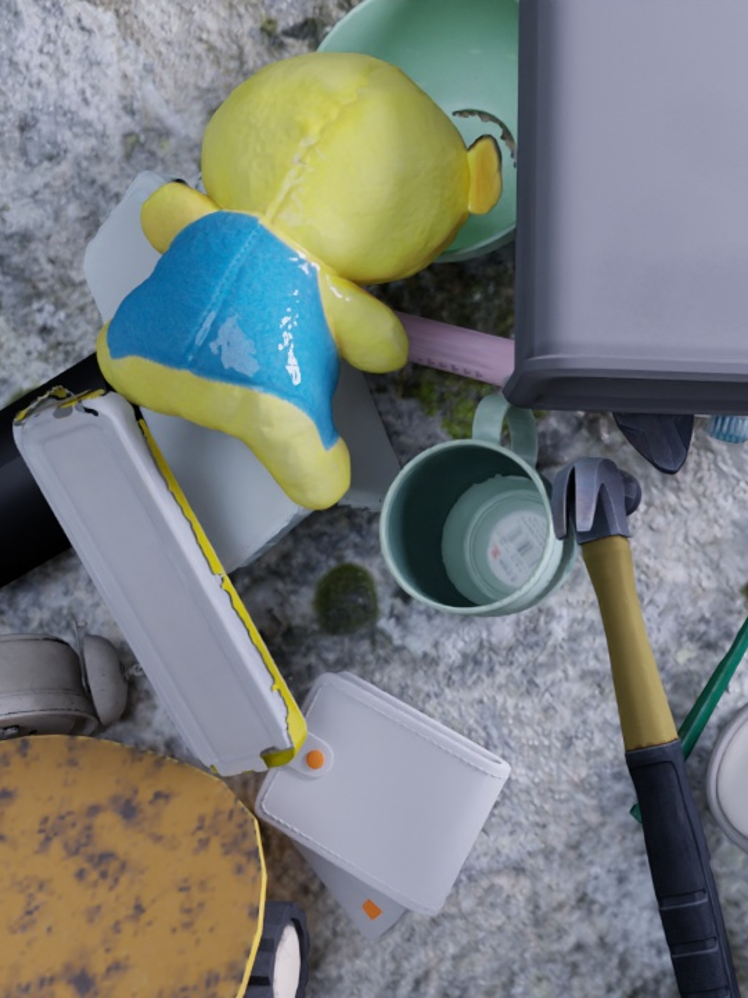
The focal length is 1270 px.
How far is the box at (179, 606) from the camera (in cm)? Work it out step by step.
Edges: (56, 392), (267, 768)
Real size ~ 21.6 cm
Size in the image = sqrt((267 - 56)**2 + (768 - 392)**2) = 431 px
Depth = focal length * real size / size in the image = 1270 * 21.6 / 431 = 63.6 cm
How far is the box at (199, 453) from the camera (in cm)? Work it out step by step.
Edges: (131, 182), (306, 515)
Real size ~ 20.5 cm
Size in the image = sqrt((306 - 131)**2 + (515 - 182)**2) = 376 px
Depth = focal length * real size / size in the image = 1270 * 20.5 / 376 = 69.2 cm
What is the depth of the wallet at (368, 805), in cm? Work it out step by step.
Edges: (464, 736), (357, 929)
Real size ~ 11.6 cm
Size in the image = sqrt((464 - 357)**2 + (929 - 736)**2) = 221 px
Depth = focal length * real size / size in the image = 1270 * 11.6 / 221 = 66.7 cm
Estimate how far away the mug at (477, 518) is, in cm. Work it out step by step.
Edges: (494, 391), (494, 616)
Real size ~ 11.2 cm
Size in the image = 616 - 391 = 225 px
Depth = focal length * real size / size in the image = 1270 * 11.2 / 225 = 63.2 cm
